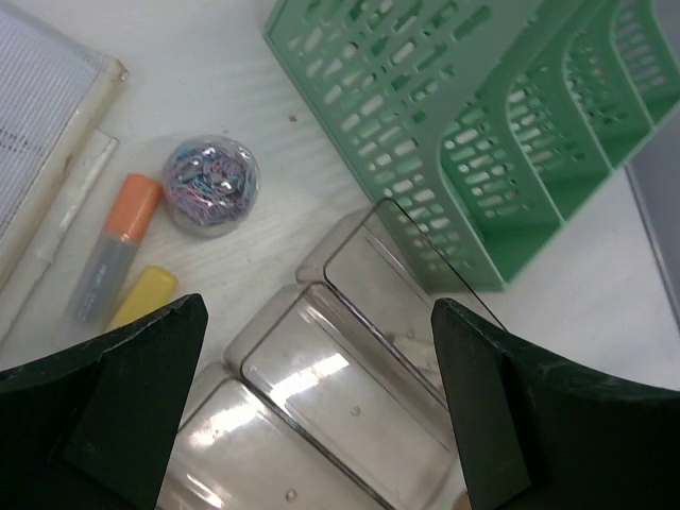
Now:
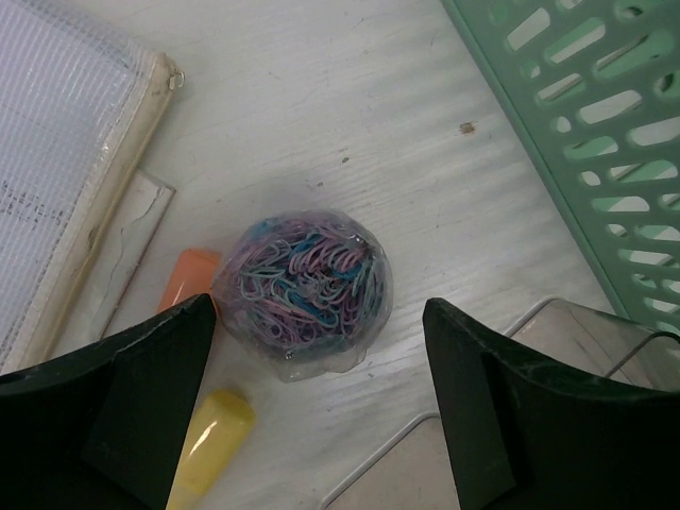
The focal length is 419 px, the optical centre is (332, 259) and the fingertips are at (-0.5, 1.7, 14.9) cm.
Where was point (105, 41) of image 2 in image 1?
[78, 49]
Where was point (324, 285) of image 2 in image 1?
[222, 183]
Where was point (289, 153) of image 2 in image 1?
[190, 126]
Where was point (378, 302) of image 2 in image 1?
[252, 193]
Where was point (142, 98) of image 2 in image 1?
[104, 82]
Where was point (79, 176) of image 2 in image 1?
[59, 125]
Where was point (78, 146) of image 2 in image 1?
[59, 107]
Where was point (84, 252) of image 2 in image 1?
[61, 170]
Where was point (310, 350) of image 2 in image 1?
[214, 221]
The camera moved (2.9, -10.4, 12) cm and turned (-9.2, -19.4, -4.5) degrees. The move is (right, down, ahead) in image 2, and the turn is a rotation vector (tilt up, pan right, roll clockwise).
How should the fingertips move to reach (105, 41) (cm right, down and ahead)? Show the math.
Match in image 1: (78, 49)
Lens distortion: small
Corrected for the turn = (78, 49) rotated by (9.2, 19.4, 4.5) degrees = (248, -22)
Parallax in x = 248 − 105 = 143 px
Pixels from centre = 248 − 332 = -84 px
Depth = (focal length × move right − pixels from centre × move ahead) / parallax = (419 × 2.9 − (-84) × 12) / 143 = (1215.1 − (-1008)) / 143 = 2223.1 / 143 = 15.5 cm
Right of the camera ≈ -8.5 cm
Down from the camera ≈ -8.1 cm
From the fingertips = (right, down, depth) − fingertips = (-8.5, -8.1, 15.5) − (-0.5, 1.7, 14.9) = (-8.0, -9.8, 0.6) cm
Between the fingers? no
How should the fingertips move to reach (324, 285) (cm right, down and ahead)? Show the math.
Match in image 1: (222, 183)
Lens distortion: small
Corrected for the turn = (222, 183) rotated by (9.2, 19.4, 4.5) degrees = (374, 110)
Parallax in y = 110 − 285 = -175 px
Pixels from centre = 110 − 259 = -149 px
Depth = (focal length × move down − pixels from centre × move ahead) / parallax = (419 × (-10.4) − (-149) × 12) / (-175) = (-4357.6 − (-1788)) / (-175) = -2569.6 / (-175) = 14.7 cm
Right of the camera = (x − centre x) × depth / focal length = (324 − 332) × 14.7 / 419 = -0.3 cm
Down from the camera = (y − centre y) × depth / focal length = (285 − 259) × 14.7 / 419 = 0.9 cm
From the fingertips = (right, down, depth) − fingertips = (-0.3, 0.9, 14.7) − (-0.5, 1.7, 14.9) = (0.2, -0.8, -0.2) cm
Between the fingers? yes
